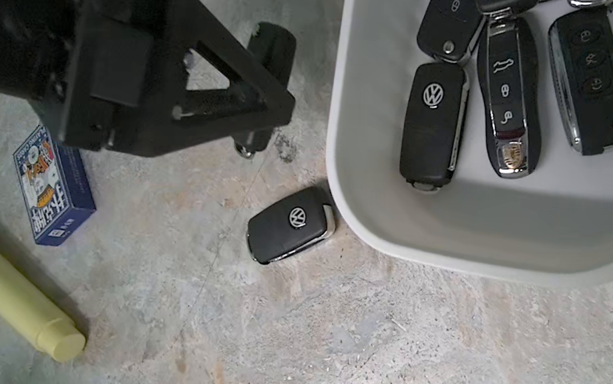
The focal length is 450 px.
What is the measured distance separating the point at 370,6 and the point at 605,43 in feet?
0.40

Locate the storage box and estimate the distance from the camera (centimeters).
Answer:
(348, 55), 24.2 centimeters

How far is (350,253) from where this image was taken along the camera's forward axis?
0.966 feet

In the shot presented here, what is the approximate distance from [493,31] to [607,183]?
9.8cm

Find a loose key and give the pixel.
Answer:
(290, 225)

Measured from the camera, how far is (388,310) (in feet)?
0.89

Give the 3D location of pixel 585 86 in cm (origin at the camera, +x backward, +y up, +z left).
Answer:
(-20.5, 5.0, -13.8)

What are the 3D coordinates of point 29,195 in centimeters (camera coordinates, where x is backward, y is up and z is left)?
(-49.7, -0.8, 24.7)

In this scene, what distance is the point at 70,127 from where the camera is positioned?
21.0 centimetres

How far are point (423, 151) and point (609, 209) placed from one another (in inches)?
4.17

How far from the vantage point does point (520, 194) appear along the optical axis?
0.23 metres

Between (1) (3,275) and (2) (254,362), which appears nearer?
(2) (254,362)

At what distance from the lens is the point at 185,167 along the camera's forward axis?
0.40 meters

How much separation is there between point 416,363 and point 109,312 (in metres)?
0.28

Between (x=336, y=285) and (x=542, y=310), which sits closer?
(x=542, y=310)

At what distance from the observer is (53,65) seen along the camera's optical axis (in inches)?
8.70

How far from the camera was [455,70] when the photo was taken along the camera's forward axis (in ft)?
0.83

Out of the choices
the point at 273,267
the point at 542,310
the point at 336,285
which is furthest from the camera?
the point at 273,267

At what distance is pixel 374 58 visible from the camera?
255 millimetres
